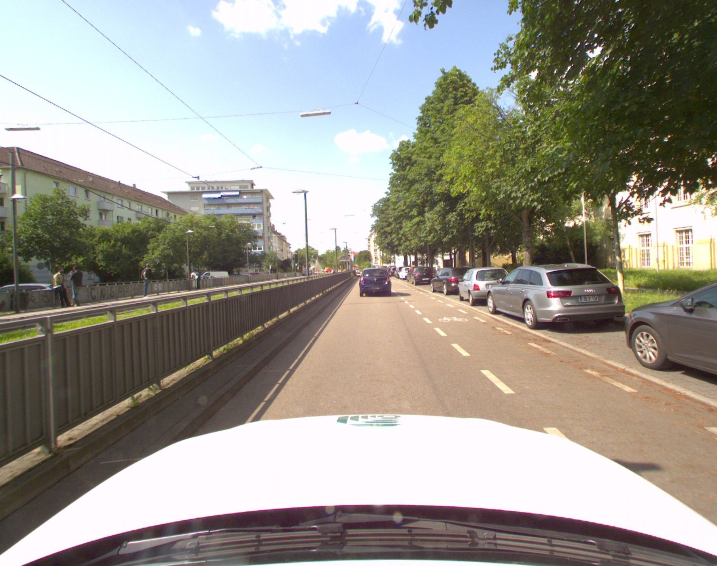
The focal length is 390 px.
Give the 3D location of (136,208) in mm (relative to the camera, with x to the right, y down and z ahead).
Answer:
(-38413, -12911, 68037)

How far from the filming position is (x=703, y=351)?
474 centimetres

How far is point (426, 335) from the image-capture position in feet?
28.5

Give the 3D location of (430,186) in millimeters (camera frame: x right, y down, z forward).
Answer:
(4726, -6242, 25328)

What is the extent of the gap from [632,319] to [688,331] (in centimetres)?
93

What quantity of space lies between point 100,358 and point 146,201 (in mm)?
79093

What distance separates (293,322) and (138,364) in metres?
6.37

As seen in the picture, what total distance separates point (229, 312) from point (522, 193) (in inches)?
447

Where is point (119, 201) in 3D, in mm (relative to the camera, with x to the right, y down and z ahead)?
(-38578, -13165, 63472)

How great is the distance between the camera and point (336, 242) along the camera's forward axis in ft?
105

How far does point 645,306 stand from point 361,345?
183 inches

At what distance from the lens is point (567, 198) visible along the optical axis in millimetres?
13919

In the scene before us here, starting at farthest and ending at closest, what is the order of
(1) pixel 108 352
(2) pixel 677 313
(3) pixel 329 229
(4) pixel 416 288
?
(3) pixel 329 229, (4) pixel 416 288, (2) pixel 677 313, (1) pixel 108 352

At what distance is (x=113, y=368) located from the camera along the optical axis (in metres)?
3.55

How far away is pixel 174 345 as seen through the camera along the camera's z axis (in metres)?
4.70

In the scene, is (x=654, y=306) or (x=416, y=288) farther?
(x=416, y=288)

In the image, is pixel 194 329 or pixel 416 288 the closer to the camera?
pixel 194 329

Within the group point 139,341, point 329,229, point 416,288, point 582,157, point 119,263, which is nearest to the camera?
point 139,341

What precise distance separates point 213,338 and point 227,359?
365 mm

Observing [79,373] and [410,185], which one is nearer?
[79,373]

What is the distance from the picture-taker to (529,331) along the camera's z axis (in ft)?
29.5

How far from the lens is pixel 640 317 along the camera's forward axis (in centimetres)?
563

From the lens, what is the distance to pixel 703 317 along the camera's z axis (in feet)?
15.3
